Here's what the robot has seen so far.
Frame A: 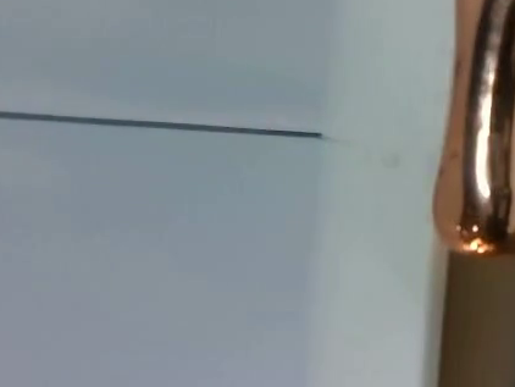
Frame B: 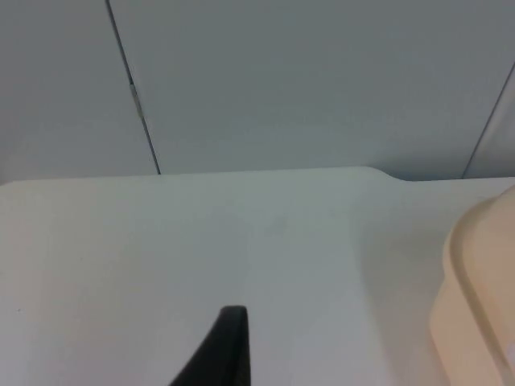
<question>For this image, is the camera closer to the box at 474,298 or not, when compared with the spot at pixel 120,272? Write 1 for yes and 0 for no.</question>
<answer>1</answer>
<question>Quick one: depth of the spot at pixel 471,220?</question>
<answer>~40.2 centimetres</answer>
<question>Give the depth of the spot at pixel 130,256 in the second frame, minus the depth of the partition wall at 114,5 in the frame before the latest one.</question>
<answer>18.6 centimetres</answer>
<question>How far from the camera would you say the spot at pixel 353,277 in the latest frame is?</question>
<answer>~53.8 centimetres</answer>
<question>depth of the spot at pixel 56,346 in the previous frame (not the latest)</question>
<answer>~40.8 centimetres</answer>
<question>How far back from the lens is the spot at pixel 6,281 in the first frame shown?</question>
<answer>~38.9 centimetres</answer>
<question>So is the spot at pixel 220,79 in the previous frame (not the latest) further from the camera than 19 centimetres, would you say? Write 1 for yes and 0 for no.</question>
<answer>1</answer>
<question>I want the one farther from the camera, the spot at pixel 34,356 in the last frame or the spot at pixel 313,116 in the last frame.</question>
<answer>the spot at pixel 313,116 in the last frame</answer>
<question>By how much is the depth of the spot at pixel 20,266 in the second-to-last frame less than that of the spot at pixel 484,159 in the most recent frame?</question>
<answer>25.7 centimetres</answer>
